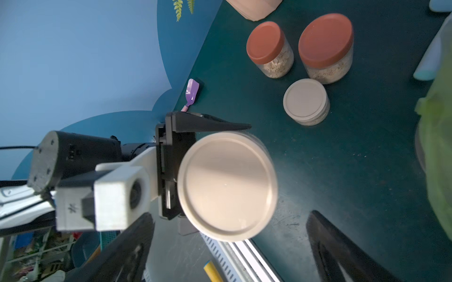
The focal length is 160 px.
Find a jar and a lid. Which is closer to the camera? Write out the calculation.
Jar: at (269, 50), depth ≈ 33.0 cm
Lid: at (325, 42), depth ≈ 26.6 cm
Depths: 26.6 < 33.0
Closer: lid
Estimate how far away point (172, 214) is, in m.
0.171
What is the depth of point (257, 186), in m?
0.116
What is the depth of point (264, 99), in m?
0.445
